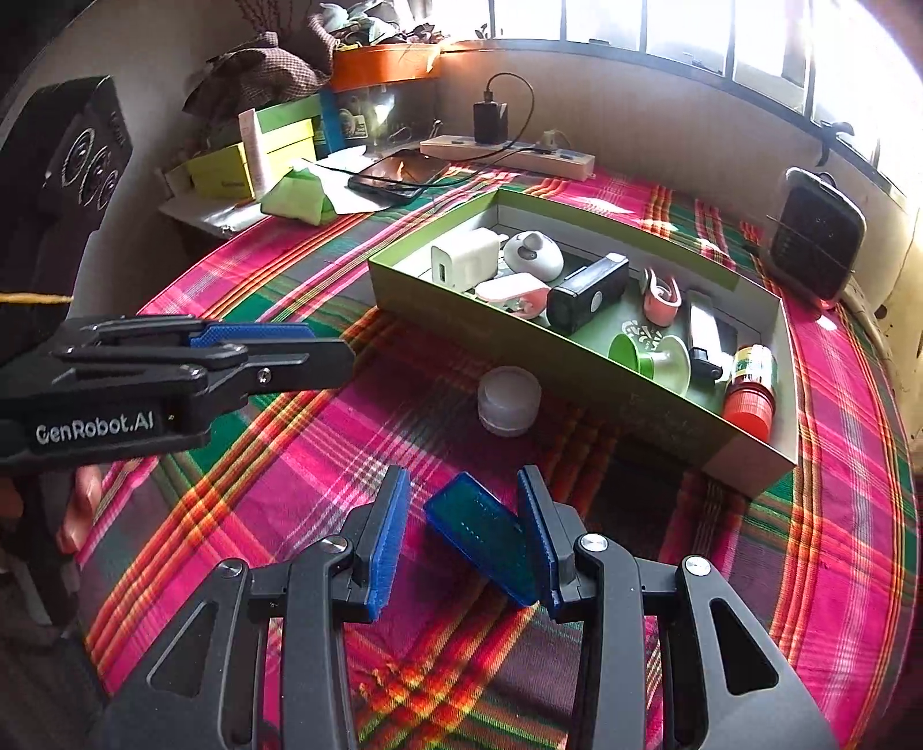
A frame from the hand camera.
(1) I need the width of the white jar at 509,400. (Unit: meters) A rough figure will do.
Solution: Somewhere near 0.03 m.
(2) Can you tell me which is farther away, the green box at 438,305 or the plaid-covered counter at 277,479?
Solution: The green box is farther.
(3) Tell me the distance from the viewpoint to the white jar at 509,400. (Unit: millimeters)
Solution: Its depth is about 146 mm.
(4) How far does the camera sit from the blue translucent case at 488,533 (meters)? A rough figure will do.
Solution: It's roughly 0.11 m from the lens.
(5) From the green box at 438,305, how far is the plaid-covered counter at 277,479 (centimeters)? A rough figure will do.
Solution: roughly 11 cm
